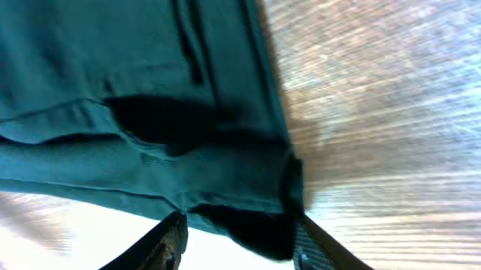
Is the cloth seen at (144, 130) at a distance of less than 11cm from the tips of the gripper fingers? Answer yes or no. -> Yes.
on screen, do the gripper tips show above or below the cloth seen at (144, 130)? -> Below.
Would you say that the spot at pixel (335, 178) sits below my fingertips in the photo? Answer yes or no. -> No.
